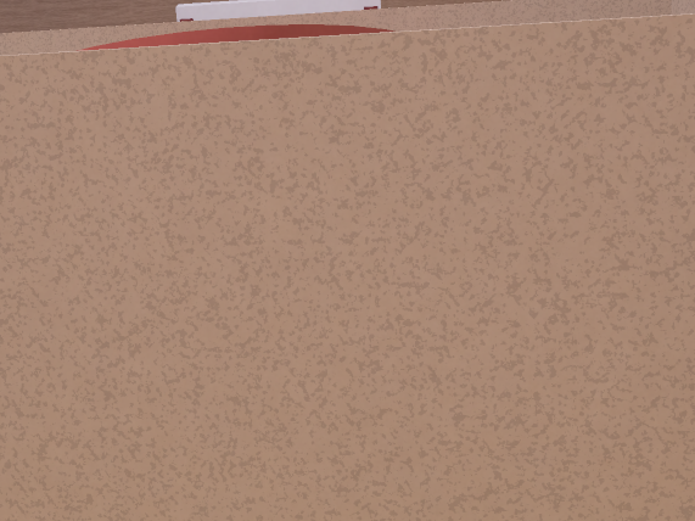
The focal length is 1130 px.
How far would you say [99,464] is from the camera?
259mm

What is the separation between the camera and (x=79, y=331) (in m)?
0.25

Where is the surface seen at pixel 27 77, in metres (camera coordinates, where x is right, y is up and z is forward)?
(-0.068, 0.039, 0.240)

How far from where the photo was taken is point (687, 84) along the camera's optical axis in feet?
0.71

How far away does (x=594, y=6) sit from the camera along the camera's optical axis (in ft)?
1.95

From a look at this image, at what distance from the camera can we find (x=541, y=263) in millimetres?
229

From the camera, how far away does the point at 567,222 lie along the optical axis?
0.23 metres

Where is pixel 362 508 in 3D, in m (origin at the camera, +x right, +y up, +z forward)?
(0.003, -0.055, 0.249)

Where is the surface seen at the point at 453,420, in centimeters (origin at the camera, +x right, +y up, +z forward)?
(2.3, -3.4, 24.1)

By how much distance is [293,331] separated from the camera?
0.795ft

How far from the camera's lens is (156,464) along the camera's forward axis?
256 mm

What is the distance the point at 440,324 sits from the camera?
236 mm
